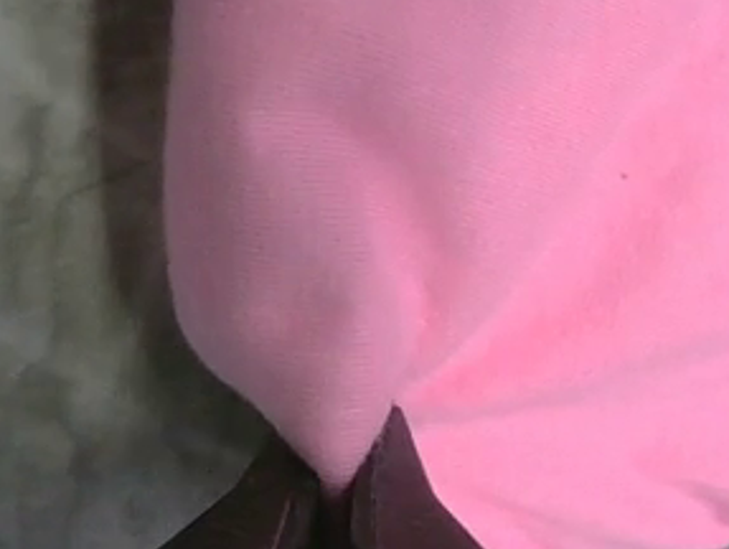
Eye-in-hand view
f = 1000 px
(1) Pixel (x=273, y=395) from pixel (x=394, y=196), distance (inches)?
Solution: 1.2 in
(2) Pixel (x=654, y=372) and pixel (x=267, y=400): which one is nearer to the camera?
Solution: pixel (x=267, y=400)
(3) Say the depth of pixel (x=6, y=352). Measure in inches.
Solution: 4.9 in
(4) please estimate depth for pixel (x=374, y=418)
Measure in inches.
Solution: 5.0 in
